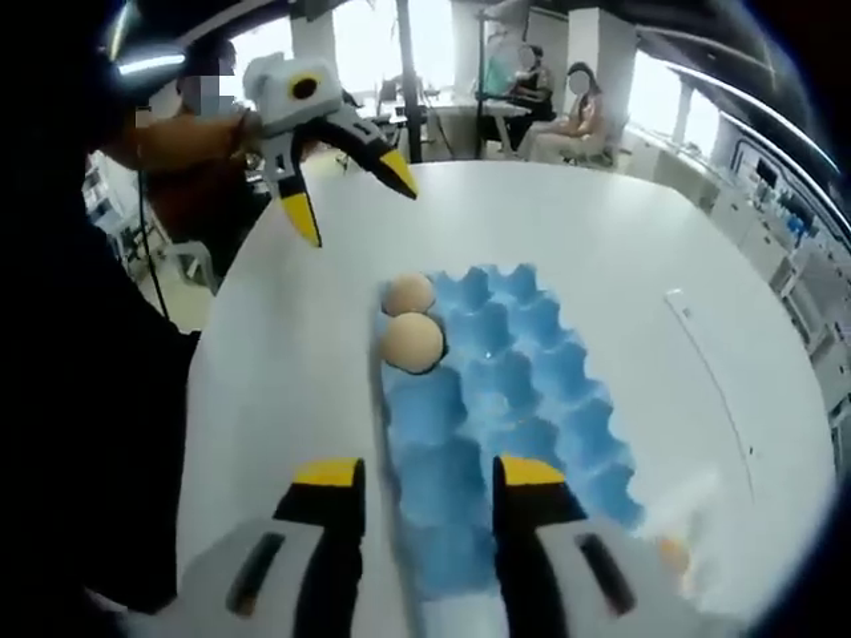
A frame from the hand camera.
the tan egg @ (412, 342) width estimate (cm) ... 3.8
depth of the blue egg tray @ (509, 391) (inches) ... 6.9
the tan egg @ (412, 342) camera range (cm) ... 17.3
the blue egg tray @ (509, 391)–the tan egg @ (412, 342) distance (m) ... 0.071
